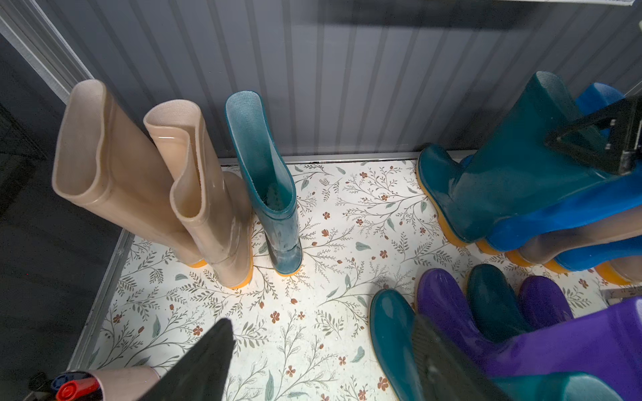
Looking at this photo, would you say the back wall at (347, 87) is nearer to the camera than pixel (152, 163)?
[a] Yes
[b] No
[b]
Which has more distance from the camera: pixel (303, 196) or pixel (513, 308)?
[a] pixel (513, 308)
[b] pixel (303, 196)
[b]
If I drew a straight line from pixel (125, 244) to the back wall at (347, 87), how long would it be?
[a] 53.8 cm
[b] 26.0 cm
[a]
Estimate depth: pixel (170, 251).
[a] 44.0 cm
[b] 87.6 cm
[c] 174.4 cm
[a]
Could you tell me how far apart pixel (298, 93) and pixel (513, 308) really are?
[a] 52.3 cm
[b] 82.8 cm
[a]
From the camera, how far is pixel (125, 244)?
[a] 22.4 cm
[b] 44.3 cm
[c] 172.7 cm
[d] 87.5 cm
[b]
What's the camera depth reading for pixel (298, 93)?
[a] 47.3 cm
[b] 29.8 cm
[a]
